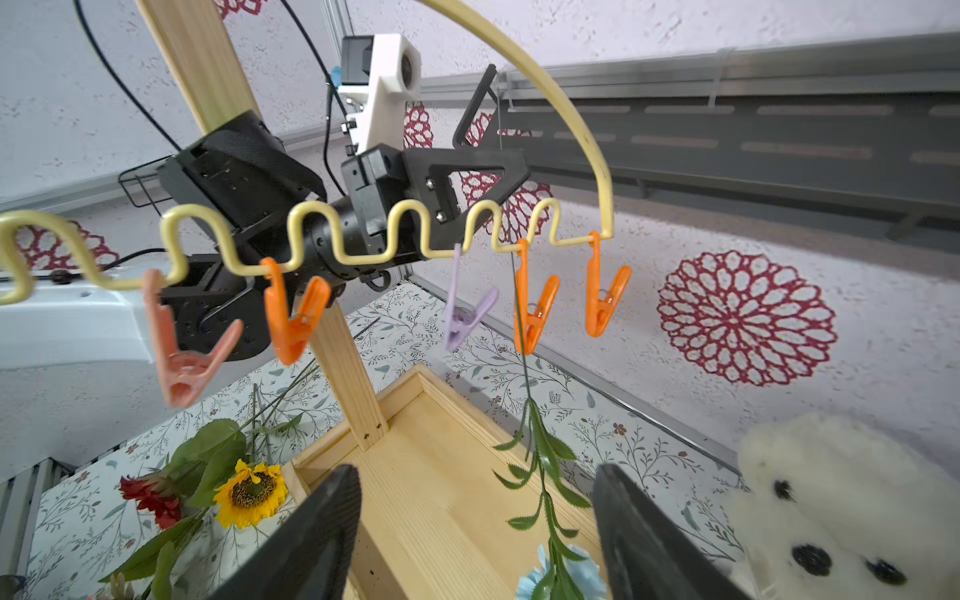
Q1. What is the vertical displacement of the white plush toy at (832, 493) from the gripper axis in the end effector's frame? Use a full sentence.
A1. The vertical component of the white plush toy at (832, 493)'s offset from the gripper axis, in the wrist image, is 118 millimetres down.

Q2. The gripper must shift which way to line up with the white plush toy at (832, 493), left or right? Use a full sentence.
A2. To center on the white plush toy at (832, 493), the arm must translate right.

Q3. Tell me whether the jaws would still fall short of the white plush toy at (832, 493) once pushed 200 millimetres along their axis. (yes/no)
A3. No

